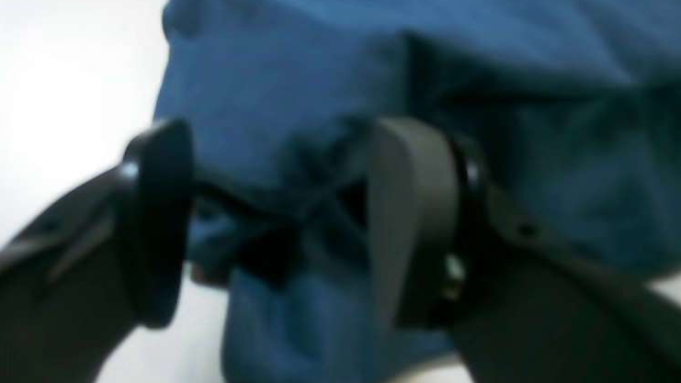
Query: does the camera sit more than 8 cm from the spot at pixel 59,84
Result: Yes.
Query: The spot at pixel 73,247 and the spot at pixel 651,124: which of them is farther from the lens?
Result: Of the spot at pixel 73,247 and the spot at pixel 651,124, the more distant from the viewpoint is the spot at pixel 651,124.
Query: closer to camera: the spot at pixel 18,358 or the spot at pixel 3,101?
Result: Between the spot at pixel 3,101 and the spot at pixel 18,358, the nearer to the camera turns out to be the spot at pixel 18,358.
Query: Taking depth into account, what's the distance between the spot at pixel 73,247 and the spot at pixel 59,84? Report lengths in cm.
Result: The actual distance between the spot at pixel 73,247 and the spot at pixel 59,84 is close to 11.9 cm.
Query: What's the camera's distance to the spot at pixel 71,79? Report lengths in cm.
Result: Measured from the camera, the spot at pixel 71,79 is 16.9 cm away.
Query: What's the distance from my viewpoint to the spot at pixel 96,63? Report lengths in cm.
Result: The spot at pixel 96,63 lies at roughly 17.4 cm from the camera.
